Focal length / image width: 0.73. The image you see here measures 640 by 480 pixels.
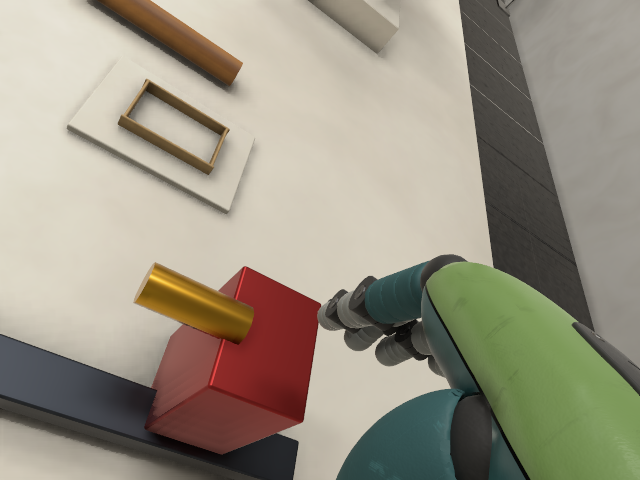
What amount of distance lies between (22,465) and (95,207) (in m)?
0.198

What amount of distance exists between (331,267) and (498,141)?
2992mm

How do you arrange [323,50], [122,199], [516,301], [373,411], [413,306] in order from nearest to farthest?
[516,301]
[413,306]
[122,199]
[373,411]
[323,50]

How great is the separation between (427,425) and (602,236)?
128.43 inches

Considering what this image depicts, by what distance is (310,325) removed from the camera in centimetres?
30.1

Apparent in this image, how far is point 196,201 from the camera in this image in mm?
462

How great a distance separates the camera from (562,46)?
408.9 centimetres

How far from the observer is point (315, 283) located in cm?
50.1

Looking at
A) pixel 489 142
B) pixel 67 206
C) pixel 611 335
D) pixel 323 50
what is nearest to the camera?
pixel 67 206

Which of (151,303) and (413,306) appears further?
(151,303)

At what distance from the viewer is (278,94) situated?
0.627 meters

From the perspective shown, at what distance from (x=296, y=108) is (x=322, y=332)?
315mm

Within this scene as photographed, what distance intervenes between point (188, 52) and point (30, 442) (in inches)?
16.42

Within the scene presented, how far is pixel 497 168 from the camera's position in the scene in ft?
9.693

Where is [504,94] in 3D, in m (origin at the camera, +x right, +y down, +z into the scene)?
(1.457, -1.149, 3.746)

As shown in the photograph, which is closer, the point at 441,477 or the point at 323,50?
the point at 441,477

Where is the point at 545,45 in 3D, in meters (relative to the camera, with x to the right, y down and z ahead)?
(2.047, -1.766, 4.307)

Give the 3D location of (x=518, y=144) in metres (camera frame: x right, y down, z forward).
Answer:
(1.414, -0.680, 3.380)

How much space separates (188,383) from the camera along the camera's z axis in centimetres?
27.5

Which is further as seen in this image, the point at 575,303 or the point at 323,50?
the point at 575,303

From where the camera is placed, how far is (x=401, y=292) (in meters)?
0.153

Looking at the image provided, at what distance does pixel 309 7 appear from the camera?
79.8cm

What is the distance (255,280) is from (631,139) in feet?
11.407
